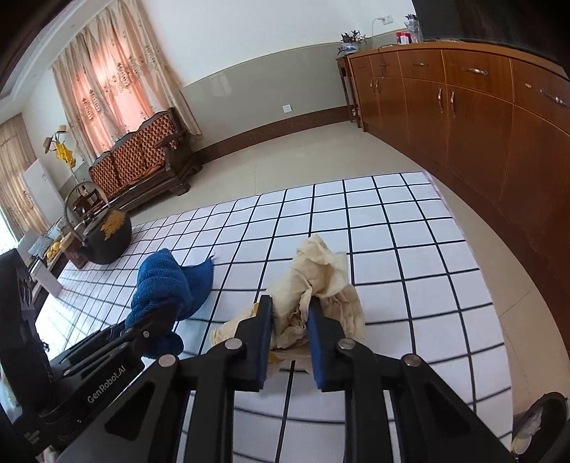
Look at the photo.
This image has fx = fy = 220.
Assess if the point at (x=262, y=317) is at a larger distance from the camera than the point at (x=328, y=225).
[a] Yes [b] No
b
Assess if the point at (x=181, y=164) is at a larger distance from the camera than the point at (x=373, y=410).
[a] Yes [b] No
a
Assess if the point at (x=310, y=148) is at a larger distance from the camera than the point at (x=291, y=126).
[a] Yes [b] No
b
